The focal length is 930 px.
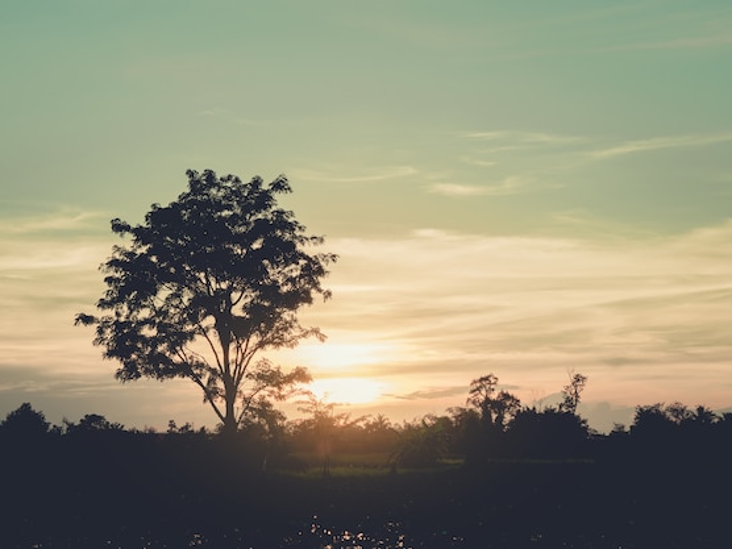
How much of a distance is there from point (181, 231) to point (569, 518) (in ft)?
117

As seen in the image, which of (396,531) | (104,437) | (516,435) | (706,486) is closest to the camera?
(396,531)

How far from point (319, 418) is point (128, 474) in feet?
91.1

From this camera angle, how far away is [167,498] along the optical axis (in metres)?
47.5

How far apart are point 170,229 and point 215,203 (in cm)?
361

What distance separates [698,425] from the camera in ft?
181

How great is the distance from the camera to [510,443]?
239 ft

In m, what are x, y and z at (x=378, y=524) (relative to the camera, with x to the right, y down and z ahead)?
(0.49, 9.84, 36.51)

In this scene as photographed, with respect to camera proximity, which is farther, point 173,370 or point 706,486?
point 173,370

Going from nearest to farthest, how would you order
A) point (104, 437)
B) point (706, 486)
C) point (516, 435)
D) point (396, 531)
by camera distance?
point (396, 531) → point (706, 486) → point (104, 437) → point (516, 435)

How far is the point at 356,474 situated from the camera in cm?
6343

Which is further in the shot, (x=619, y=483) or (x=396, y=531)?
(x=619, y=483)

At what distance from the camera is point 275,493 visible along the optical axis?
168 feet

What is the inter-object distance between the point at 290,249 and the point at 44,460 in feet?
72.8

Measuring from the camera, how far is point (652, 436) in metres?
54.9

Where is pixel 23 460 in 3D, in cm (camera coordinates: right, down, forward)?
(-1870, 1012, 5030)

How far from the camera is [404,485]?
54.1 meters

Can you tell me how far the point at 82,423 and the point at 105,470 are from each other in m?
9.68

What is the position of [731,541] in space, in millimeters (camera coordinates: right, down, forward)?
(11937, 8734, 30486)

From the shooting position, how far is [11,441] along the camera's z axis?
51908 millimetres

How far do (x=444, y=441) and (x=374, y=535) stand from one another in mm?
43588

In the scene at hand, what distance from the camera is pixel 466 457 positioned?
72557 mm
